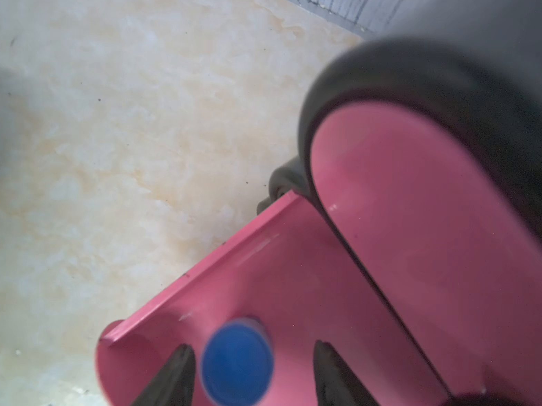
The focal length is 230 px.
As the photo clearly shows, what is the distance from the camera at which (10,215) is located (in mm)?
179

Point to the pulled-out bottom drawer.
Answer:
[251,268]

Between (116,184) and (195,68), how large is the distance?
13.4cm

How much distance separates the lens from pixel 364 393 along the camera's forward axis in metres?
0.066

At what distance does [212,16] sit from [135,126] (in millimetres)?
142

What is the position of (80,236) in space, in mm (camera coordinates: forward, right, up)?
(185, -163, -27)

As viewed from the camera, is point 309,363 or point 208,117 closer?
point 309,363

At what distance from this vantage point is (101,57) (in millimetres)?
224

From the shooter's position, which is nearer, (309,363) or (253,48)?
(309,363)

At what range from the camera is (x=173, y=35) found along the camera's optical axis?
0.243 m

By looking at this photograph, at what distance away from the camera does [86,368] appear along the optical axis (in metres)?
0.165

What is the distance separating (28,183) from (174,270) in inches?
5.77

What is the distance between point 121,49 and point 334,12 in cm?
23.3

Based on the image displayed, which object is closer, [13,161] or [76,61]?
[13,161]

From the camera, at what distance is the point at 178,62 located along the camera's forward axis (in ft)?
0.776

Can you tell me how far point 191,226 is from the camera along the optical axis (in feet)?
0.663

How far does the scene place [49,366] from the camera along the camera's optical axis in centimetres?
16.1

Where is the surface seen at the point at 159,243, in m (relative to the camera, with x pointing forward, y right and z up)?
(0.194, -0.098, -0.034)

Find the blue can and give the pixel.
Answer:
(237, 364)
